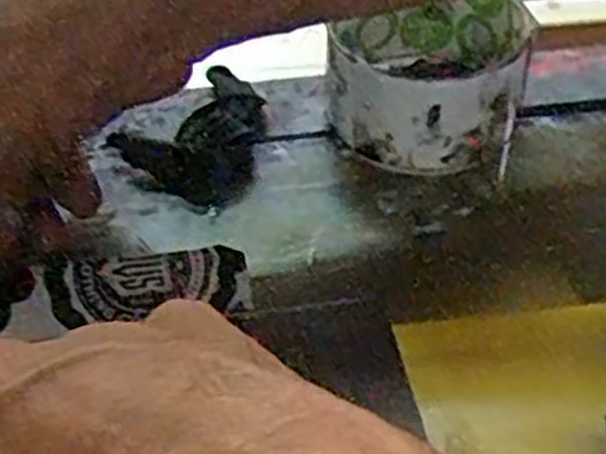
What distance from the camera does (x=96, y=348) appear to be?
221 mm

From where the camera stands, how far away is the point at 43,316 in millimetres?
310

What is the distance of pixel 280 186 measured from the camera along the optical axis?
0.369 meters

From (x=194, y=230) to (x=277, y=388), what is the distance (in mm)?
153

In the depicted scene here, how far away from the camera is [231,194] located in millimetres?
366

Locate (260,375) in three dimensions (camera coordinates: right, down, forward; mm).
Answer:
(-9, 33, 207)

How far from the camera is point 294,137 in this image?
0.389 metres

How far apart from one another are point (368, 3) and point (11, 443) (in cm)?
18.5

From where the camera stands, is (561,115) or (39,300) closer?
(39,300)

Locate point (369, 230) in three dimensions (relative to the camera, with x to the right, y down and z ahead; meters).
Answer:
(0.025, 0.001, 0.351)

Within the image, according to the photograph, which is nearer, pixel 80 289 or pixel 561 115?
pixel 80 289

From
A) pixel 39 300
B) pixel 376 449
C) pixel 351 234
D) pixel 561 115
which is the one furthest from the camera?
pixel 561 115

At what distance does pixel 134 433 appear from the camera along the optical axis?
0.660 feet

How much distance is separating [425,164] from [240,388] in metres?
0.190

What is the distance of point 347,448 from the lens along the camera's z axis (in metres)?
0.185

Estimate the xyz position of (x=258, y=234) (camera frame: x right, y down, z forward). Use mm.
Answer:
(-17, 3, 347)

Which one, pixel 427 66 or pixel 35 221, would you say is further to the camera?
pixel 427 66

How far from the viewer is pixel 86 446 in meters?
0.202

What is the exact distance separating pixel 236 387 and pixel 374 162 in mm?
187

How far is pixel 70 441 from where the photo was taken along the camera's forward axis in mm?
204

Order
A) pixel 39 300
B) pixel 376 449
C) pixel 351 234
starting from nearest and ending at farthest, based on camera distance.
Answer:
pixel 376 449
pixel 39 300
pixel 351 234

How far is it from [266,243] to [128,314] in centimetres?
5.8

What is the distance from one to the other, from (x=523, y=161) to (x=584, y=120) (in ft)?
0.138
